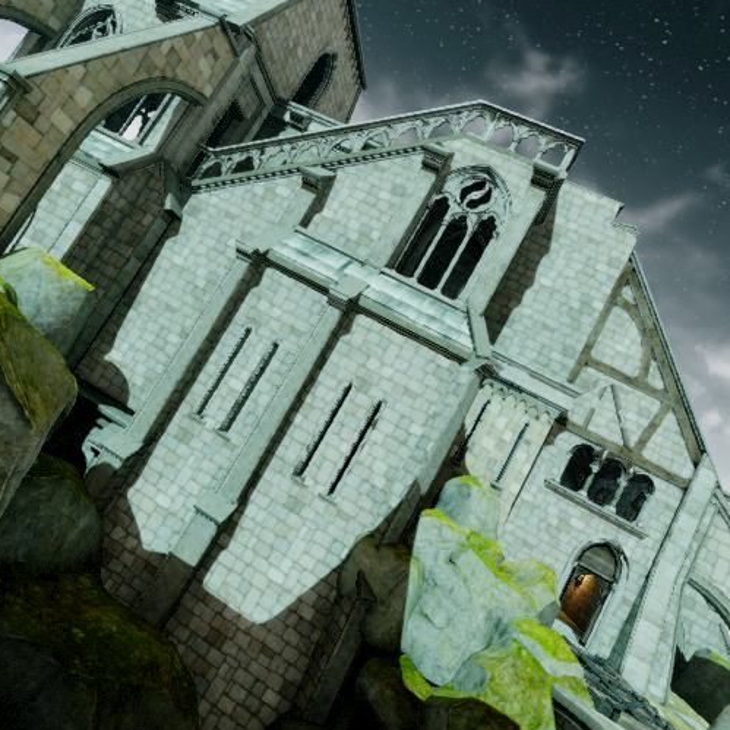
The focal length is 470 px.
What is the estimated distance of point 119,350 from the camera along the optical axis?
49.3 feet

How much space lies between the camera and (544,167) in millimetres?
13655

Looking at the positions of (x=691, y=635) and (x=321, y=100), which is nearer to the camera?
(x=691, y=635)

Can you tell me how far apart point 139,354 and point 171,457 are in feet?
12.7

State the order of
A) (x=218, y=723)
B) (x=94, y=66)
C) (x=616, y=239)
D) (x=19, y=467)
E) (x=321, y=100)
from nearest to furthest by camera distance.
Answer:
1. (x=19, y=467)
2. (x=218, y=723)
3. (x=94, y=66)
4. (x=616, y=239)
5. (x=321, y=100)

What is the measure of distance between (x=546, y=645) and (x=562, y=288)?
1135 cm

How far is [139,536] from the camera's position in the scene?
40.9ft

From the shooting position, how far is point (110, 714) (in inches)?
327

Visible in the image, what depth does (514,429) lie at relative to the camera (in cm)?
1530

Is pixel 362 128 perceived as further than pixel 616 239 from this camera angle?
No

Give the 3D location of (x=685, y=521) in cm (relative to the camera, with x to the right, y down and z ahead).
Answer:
(1019, 497, 1484)

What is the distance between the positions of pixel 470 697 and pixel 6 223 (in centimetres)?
1486

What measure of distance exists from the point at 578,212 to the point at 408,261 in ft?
20.8

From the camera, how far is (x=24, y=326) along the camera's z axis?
7.05 metres

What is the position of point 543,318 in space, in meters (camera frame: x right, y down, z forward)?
(6.23, -1.63, 16.26)

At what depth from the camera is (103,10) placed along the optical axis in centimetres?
1705

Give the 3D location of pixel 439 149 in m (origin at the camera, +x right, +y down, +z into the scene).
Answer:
(2.26, -6.49, 14.07)

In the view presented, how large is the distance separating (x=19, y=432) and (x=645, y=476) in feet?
55.4

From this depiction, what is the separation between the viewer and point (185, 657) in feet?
37.9

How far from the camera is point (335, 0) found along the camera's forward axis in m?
19.6

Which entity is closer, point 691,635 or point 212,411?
point 212,411

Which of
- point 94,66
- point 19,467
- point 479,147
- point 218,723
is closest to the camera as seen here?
point 19,467

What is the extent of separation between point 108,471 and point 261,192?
9716 millimetres
